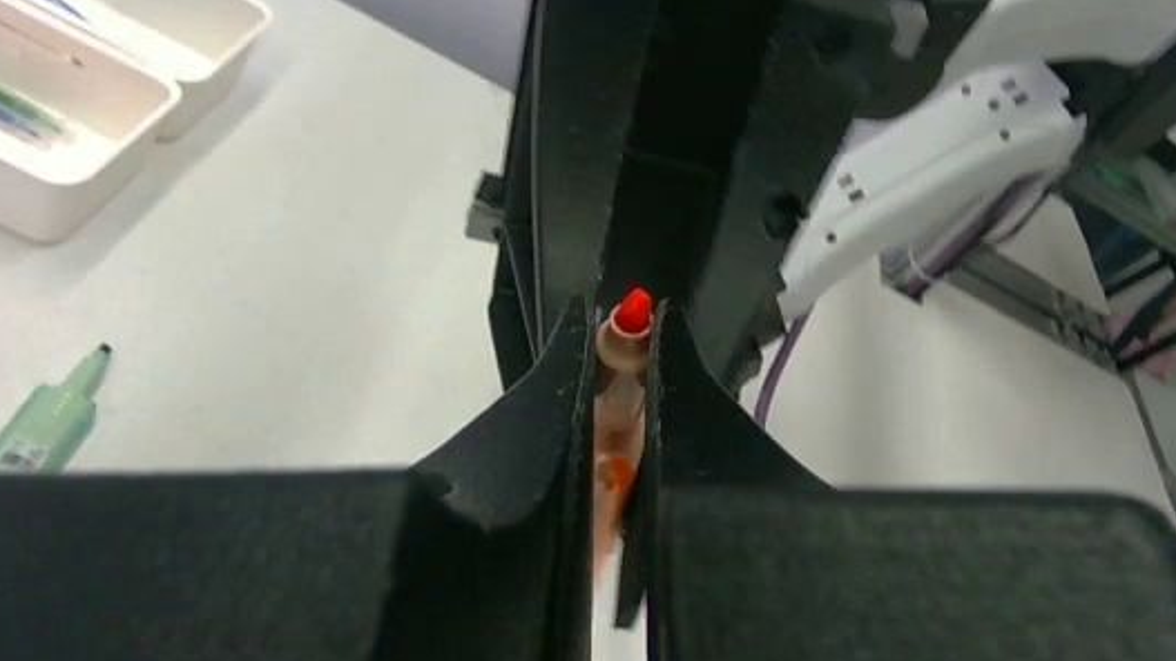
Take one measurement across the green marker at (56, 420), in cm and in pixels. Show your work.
Physical size ≈ 3.0 cm
Edges: (29, 399), (84, 441)
Size in pixels = √((84 − 29)² + (441 − 399)²) = 69 px
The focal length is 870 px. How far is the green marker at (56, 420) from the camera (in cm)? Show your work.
Depth = focal length × physical size / size in pixels = 870 × 3.0 / 69 = 37.8 cm
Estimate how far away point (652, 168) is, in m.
0.184
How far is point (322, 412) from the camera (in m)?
0.457
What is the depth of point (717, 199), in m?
0.171
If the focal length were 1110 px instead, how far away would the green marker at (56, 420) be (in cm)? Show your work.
Depth = focal length × physical size / size in pixels = 1110 × 3.0 / 69 = 48.3 cm
